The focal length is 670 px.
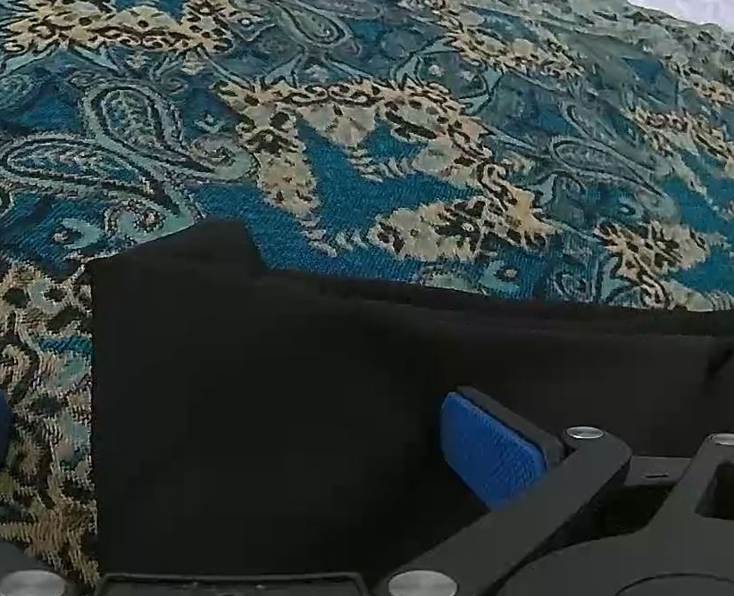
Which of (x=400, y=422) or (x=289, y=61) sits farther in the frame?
(x=289, y=61)

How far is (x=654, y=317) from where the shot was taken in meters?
0.22

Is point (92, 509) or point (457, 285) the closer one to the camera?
point (92, 509)

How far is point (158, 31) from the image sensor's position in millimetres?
266

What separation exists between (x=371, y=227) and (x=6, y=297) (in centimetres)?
11.6

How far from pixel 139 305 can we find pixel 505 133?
0.677 ft

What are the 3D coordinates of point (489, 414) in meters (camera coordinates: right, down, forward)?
(0.024, 0.022, 0.127)

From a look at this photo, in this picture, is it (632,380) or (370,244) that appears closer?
(632,380)

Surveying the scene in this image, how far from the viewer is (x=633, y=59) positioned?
1.435 ft

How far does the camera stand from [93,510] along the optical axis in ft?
0.42

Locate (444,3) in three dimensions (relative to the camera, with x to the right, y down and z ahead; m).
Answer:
(0.054, -0.181, 0.387)

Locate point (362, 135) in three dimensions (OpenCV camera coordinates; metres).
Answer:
(-0.001, -0.063, 0.254)

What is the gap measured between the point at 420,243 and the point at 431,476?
0.10 meters

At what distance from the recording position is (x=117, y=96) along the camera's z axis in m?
0.23

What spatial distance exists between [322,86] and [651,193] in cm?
16.5

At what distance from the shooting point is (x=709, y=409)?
0.17 metres

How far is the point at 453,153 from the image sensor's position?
26.3 cm

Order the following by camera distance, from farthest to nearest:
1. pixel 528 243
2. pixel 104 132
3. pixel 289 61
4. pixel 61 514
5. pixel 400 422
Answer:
pixel 289 61 → pixel 528 243 → pixel 104 132 → pixel 400 422 → pixel 61 514

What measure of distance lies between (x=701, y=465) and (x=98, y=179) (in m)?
0.18

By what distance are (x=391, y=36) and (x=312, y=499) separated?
26.6cm

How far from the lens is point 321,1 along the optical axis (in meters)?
0.34

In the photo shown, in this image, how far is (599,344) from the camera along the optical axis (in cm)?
18.5

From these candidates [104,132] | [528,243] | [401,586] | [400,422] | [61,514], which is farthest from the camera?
[528,243]
